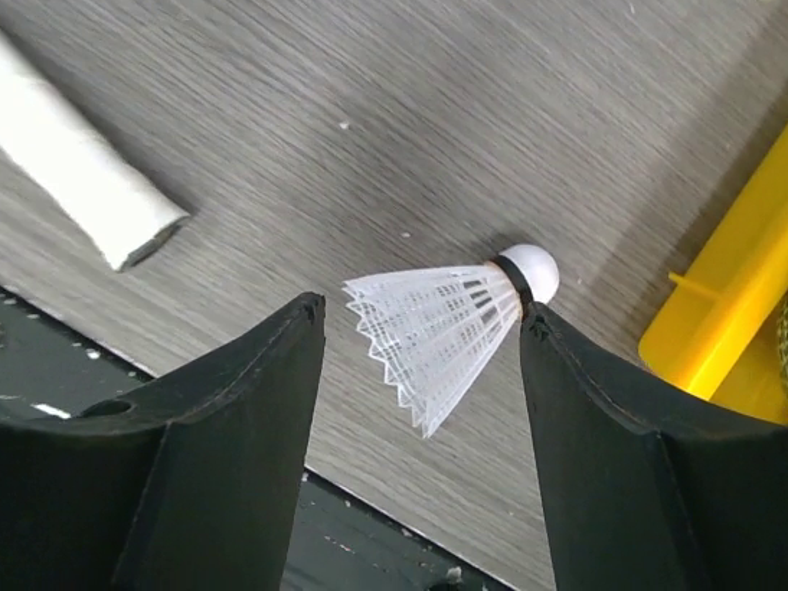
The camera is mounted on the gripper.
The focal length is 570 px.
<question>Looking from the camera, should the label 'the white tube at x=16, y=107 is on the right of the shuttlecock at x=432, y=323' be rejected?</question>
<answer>Yes.</answer>
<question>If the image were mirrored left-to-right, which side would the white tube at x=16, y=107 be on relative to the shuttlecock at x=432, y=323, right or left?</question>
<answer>Right.</answer>
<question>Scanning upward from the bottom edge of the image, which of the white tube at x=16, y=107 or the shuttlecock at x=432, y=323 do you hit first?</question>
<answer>The shuttlecock.</answer>
